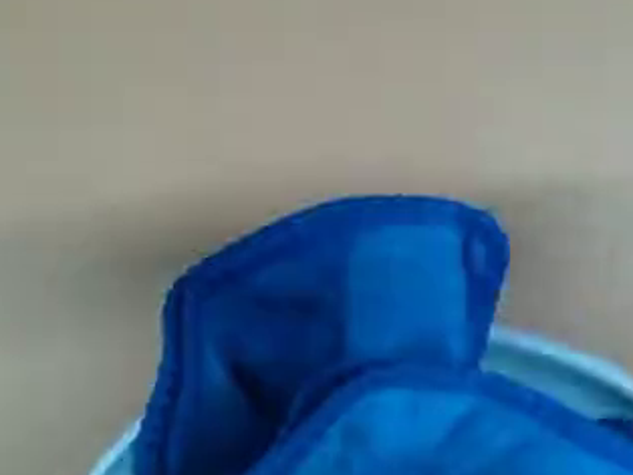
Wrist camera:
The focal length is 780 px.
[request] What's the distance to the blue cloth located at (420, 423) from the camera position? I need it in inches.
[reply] About 4.8 in.
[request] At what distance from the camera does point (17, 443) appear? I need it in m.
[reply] Estimated at 0.217 m.
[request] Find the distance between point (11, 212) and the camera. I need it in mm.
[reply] Roughly 218 mm.
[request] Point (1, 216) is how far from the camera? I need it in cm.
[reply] Its depth is about 21.8 cm.
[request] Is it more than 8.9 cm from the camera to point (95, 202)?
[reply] yep
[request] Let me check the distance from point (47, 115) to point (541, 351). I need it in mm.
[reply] roughly 141 mm
